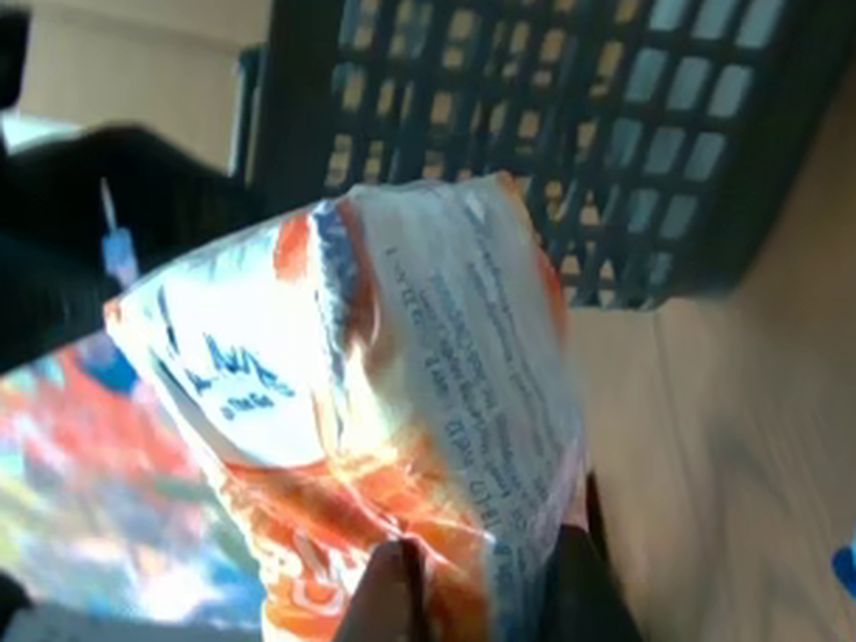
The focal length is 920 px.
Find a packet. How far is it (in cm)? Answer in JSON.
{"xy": [342, 339], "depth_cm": 7.6}
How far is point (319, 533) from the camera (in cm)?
8.6
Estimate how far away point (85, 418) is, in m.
1.192
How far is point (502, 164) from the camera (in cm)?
45.7
